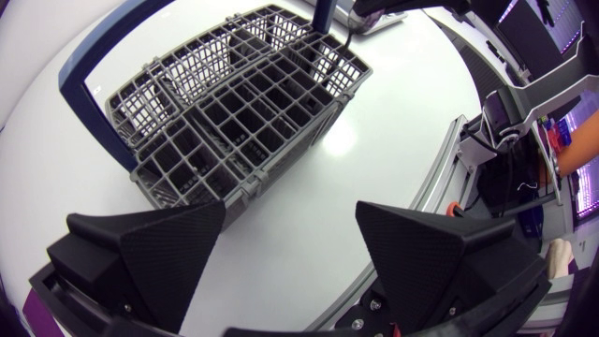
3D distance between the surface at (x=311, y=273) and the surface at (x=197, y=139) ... 7.6 in.
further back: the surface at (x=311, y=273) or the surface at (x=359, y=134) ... The surface at (x=359, y=134).
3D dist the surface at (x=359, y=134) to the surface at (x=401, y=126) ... 3.5 in.
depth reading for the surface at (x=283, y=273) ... 8.5 in.
